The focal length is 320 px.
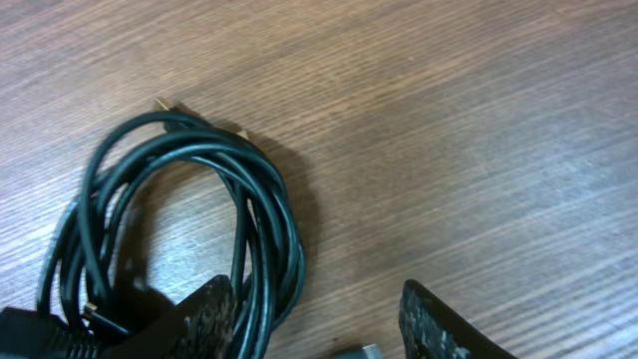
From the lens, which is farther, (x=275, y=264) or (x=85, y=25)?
(x=85, y=25)

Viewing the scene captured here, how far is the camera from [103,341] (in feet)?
0.48

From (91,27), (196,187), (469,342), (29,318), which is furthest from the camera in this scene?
(91,27)

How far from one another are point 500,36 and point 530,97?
0.04 m

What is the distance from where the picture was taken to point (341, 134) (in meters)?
0.18

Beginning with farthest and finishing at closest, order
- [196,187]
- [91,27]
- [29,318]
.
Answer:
[91,27] > [196,187] > [29,318]

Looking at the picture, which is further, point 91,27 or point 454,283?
point 91,27

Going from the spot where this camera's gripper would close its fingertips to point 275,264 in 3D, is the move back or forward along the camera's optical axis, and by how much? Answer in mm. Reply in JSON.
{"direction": "forward", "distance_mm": 53}

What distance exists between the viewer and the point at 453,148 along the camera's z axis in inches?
6.83

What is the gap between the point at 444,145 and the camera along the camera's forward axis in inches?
6.86

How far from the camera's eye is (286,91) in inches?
7.35

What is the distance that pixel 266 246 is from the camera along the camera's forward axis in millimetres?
148

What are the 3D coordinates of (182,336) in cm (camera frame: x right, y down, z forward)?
(-2.7, 3.1, 6.3)

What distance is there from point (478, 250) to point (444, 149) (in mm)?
55

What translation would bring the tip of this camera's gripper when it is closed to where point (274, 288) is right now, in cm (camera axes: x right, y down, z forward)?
(-1.9, 1.4, 4.8)

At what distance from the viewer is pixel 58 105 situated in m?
0.20

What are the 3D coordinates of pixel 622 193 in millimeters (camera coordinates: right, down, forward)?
(154, 7, 163)

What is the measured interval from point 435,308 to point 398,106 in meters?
0.13

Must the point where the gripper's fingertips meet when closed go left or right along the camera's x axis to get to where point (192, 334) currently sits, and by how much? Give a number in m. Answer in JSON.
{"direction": "left", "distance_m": 0.026}

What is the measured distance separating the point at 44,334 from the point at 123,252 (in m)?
0.05

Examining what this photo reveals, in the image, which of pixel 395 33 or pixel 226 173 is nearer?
pixel 226 173

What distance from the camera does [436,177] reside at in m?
0.17

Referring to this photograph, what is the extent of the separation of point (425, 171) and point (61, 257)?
190 millimetres

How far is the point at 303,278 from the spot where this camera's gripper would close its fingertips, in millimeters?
64

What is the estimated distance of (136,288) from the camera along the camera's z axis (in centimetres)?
17.3

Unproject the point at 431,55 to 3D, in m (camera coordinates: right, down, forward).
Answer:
(0.064, -0.071, 0.184)

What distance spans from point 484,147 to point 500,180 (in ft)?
0.06
